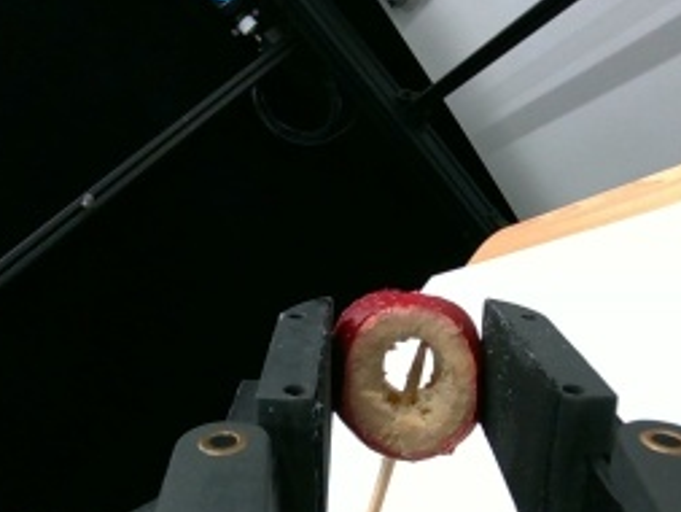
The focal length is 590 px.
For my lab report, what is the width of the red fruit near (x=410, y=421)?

about 2.2 centimeters

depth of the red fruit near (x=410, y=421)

about 9.6 centimeters

